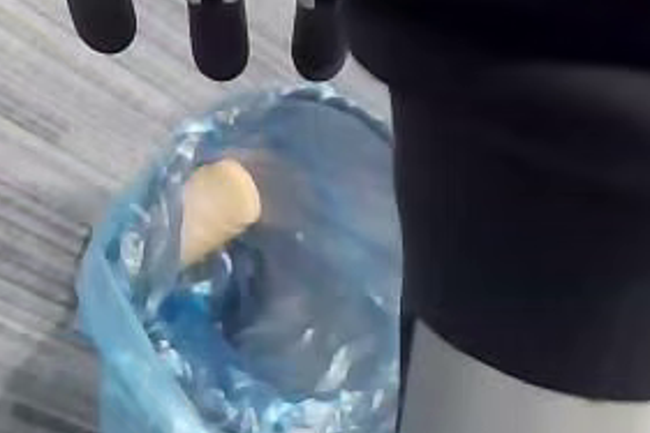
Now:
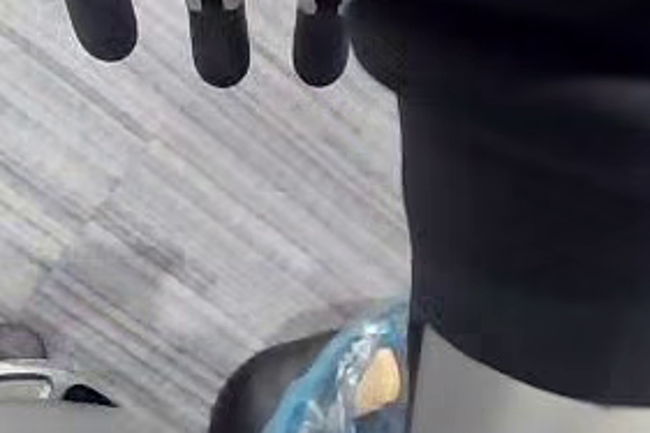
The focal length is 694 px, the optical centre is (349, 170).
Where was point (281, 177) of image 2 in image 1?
hidden
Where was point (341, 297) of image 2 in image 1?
hidden
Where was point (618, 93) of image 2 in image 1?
on the gripper
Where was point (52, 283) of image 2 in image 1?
out of view
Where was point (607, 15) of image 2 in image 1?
on the gripper
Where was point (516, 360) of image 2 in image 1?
on the gripper
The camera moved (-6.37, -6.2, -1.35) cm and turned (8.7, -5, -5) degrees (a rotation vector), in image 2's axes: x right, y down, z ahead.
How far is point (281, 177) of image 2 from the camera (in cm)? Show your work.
Same point in image 1: hidden, so can't triangulate
Depth ≈ 63.9 cm
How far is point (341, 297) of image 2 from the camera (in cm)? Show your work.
Same point in image 1: hidden, so can't triangulate
Depth ≈ 64.3 cm
